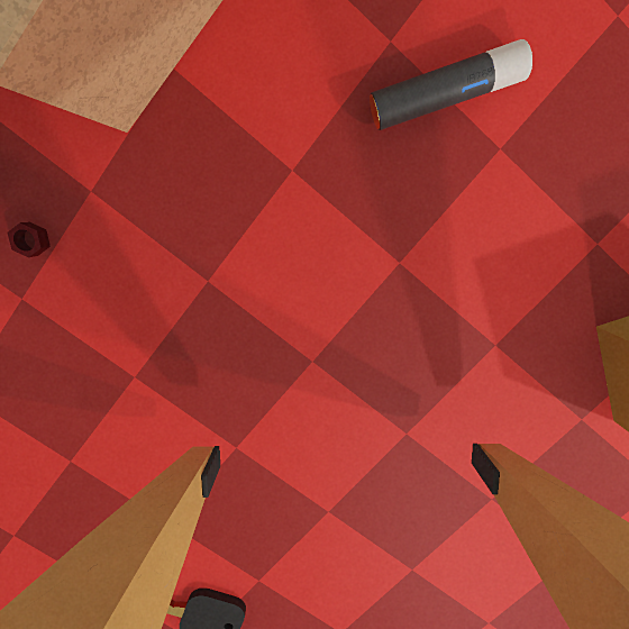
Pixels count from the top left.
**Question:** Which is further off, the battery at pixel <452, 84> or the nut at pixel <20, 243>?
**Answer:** It would be the nut.

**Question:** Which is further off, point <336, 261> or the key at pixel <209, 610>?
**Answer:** It would be the key at pixel <209, 610>.

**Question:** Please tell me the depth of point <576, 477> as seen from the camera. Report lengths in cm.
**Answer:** 15.8cm.

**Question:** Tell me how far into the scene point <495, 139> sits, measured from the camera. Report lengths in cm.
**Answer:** Roughly 12.5cm.

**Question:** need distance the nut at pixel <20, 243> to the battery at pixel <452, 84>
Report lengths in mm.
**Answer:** About 142mm apart.

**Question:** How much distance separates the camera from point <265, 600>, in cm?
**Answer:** Maybe 17.6cm.

